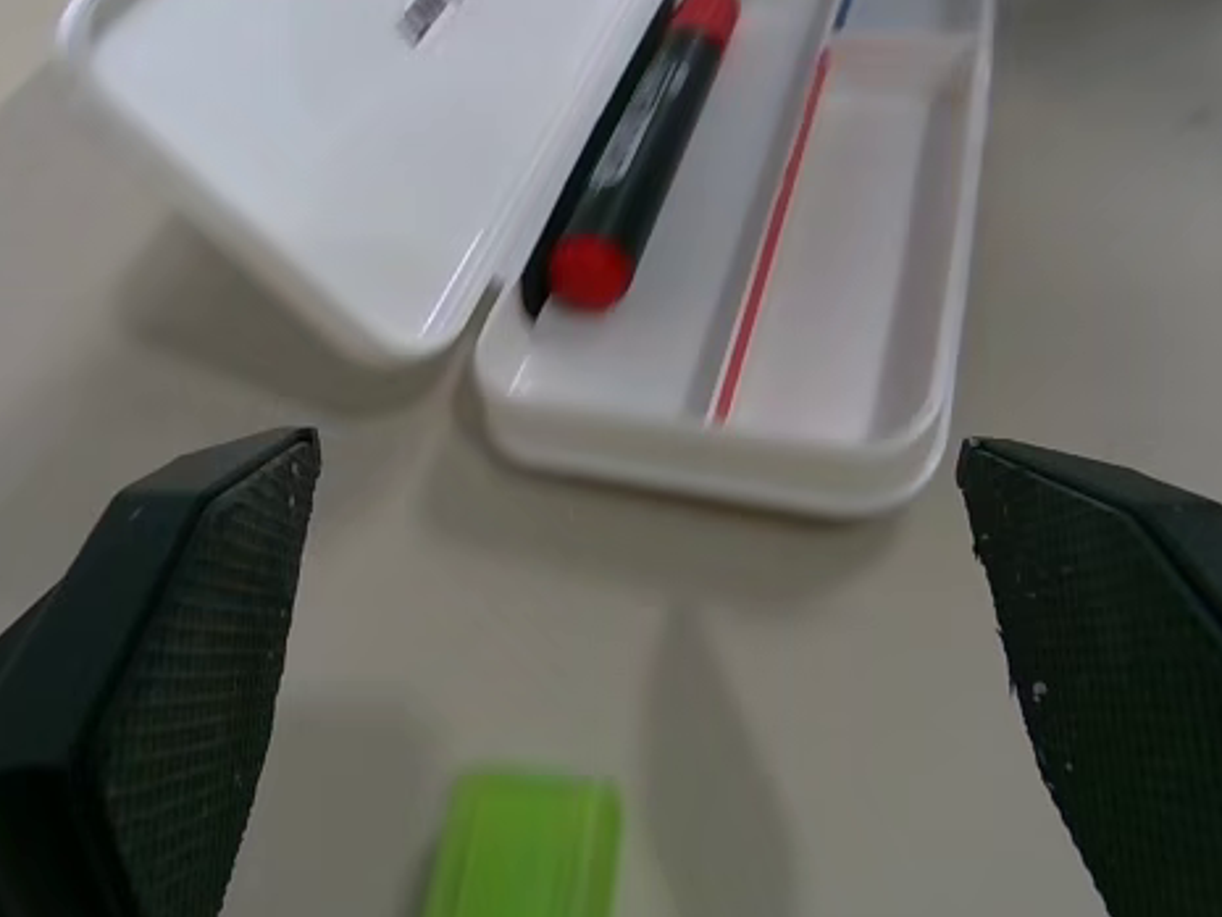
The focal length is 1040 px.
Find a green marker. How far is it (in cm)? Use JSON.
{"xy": [513, 899], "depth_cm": 13.9}
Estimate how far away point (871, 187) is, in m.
0.245
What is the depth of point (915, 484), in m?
0.180
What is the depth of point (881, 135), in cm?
25.7
